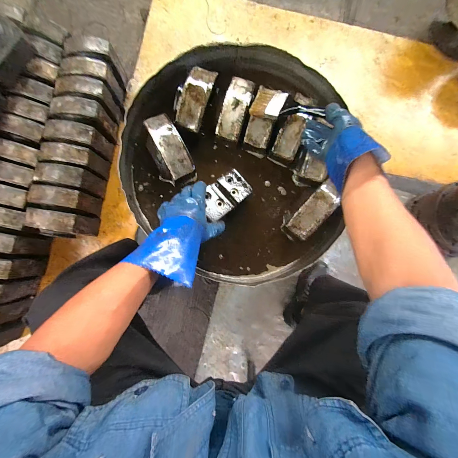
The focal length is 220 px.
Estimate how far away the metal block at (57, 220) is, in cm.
77.4
